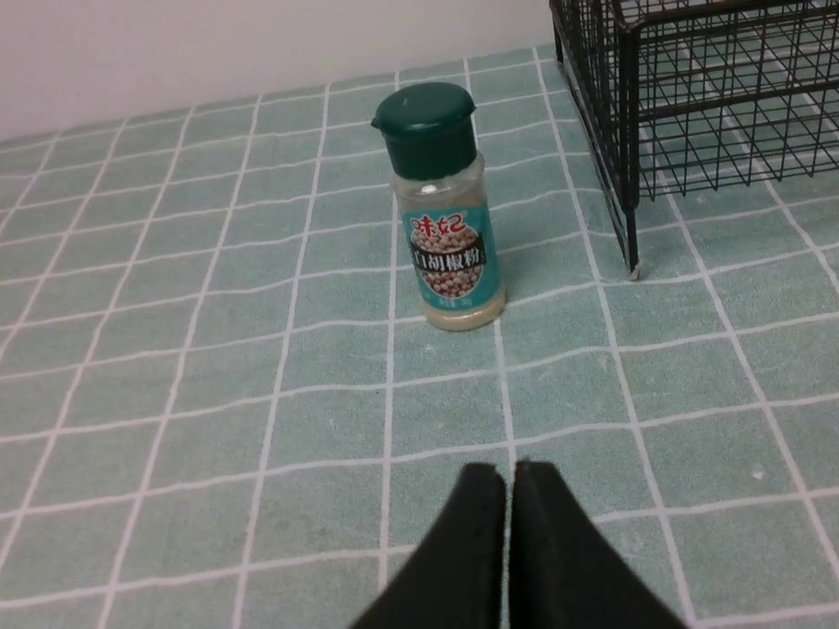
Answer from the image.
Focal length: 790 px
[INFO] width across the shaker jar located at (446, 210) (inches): 1.3
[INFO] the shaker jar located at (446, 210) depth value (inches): 12.0
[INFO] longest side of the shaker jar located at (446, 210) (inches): 4.1
